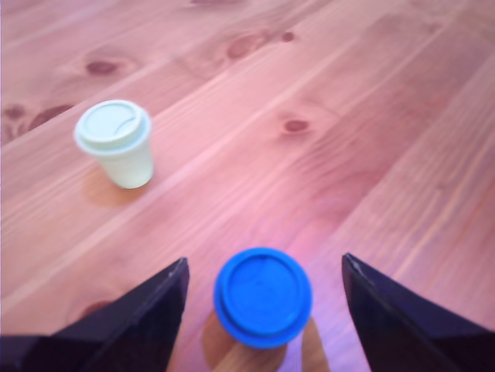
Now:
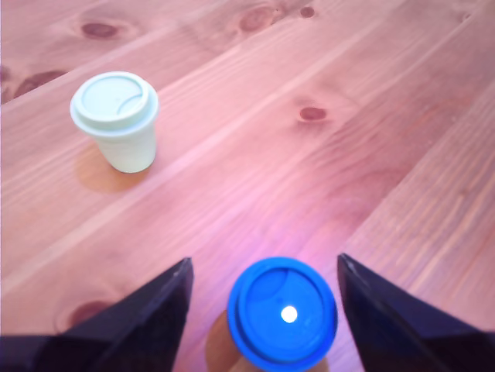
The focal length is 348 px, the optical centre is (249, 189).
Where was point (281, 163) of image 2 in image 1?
[267, 171]
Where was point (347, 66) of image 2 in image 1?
[327, 81]
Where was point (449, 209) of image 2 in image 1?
[427, 203]
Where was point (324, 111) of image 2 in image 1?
[306, 122]
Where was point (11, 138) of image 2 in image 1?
[26, 165]
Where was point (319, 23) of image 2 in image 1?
[299, 46]
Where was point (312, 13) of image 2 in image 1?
[293, 37]
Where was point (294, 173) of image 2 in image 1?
[280, 179]
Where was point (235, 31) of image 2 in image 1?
[222, 59]
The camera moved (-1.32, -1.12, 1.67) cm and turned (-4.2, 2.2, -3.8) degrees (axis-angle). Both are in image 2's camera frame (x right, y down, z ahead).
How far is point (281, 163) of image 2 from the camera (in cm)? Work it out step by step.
In image 1: (267, 171)
Lens distortion: small
Corrected for the turn = (267, 171) rotated by (4.2, -2.2, 3.8) degrees = (256, 146)
Disparity in x = 256 - 281 = -25 px
Pixels from centre = 256 - 249 = 7 px
Depth = (focal length × move right - pixels from centre × move ahead) / disparity = (348 × (-1.32) - 7 × 1.67) / (-25) = (-459.36 - 11.69) / (-25) = -471.05 / (-25) = 18.8 cm
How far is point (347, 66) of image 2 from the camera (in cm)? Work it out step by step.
In image 1: (327, 81)
Lens distortion: small
Corrected for the turn = (327, 81) rotated by (4.2, -2.2, 3.8) degrees = (323, 59)
Disparity in x = 323 - 347 = -24 px
Pixels from centre = 323 - 249 = 74 px
Depth = (focal length × move right - pixels from centre × move ahead) / disparity = (348 × (-1.32) - 74 × 1.67) / (-24) = (-459.36 - 123.58) / (-24) = -582.94 / (-24) = 24.3 cm
